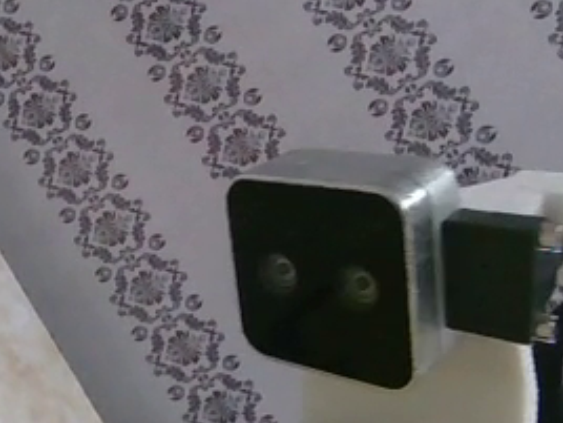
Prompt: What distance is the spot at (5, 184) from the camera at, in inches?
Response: 27.4 inches

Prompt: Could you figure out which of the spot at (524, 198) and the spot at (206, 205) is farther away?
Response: The spot at (206, 205)

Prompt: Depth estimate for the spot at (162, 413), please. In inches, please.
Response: 28.1 inches

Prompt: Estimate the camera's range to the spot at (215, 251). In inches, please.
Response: 27.2 inches

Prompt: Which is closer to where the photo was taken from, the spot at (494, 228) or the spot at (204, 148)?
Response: The spot at (494, 228)

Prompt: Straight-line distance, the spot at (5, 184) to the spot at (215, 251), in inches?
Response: 7.6 inches

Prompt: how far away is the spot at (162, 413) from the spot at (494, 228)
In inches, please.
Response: 23.6 inches

